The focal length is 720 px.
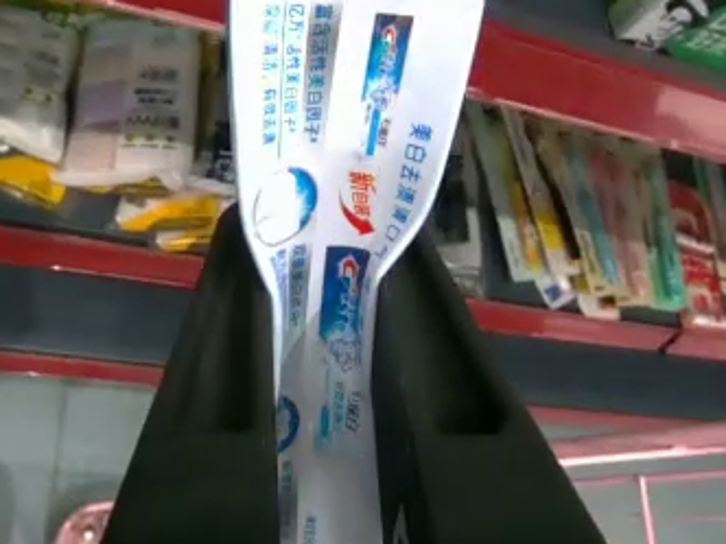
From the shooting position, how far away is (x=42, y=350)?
983 millimetres

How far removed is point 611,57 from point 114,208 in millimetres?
465

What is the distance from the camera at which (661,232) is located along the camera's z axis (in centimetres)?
100.0

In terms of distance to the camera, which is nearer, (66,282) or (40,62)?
(40,62)

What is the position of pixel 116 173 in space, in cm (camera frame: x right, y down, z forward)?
(-22.9, -9.0, 63.7)

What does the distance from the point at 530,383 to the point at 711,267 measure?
1.375 feet

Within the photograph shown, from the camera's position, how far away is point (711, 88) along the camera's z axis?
0.451 meters

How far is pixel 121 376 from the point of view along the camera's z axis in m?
1.062

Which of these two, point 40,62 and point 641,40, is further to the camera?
point 40,62

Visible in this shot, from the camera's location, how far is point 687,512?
1.612m

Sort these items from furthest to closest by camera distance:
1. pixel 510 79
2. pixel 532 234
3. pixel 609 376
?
pixel 609 376
pixel 532 234
pixel 510 79

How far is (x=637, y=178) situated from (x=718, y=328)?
0.220 m

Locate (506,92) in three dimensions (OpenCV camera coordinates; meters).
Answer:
(0.078, -0.101, 0.419)

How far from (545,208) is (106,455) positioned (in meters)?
0.746

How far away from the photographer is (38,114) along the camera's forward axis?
0.628 m

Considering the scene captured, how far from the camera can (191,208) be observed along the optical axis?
2.194ft

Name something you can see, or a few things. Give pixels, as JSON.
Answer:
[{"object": "tall blue toothpaste box", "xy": [355, 46]}]

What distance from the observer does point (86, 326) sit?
1.017 metres
